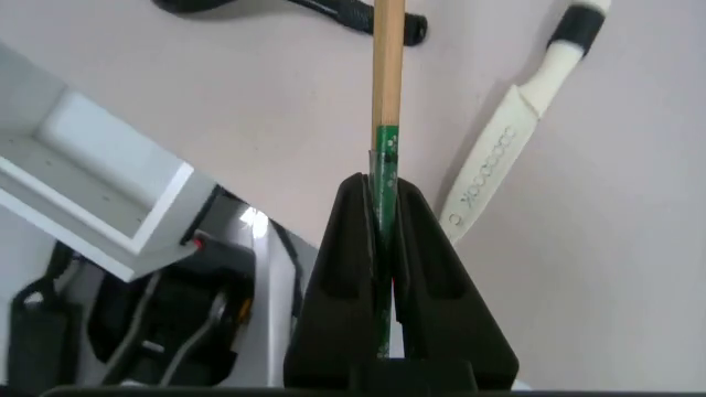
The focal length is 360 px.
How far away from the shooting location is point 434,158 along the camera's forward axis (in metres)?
0.214

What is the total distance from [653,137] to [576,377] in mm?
159

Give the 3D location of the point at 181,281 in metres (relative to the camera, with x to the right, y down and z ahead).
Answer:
(-0.404, 0.199, 0.844)

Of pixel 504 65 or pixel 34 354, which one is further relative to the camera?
pixel 34 354

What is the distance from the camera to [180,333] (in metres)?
0.804

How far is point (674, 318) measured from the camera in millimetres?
228

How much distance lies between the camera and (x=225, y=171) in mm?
219

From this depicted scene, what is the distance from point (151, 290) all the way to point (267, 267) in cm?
27.9

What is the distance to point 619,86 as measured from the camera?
22.6 centimetres

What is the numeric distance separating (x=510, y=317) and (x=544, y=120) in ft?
0.400

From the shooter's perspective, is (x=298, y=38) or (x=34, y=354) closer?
(x=298, y=38)

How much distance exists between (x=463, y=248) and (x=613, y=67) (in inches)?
5.85

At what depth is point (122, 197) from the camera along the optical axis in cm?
62.3

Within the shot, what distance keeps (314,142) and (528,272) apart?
151 millimetres

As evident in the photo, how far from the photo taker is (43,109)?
0.591m

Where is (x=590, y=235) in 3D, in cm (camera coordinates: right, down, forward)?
(14.8, 2.4, 22.3)

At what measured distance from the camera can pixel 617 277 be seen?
0.738ft

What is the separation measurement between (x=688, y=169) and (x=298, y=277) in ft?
2.448

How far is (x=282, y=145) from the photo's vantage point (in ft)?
0.701

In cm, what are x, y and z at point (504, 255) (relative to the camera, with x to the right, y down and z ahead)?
(9.1, 3.5, 21.7)
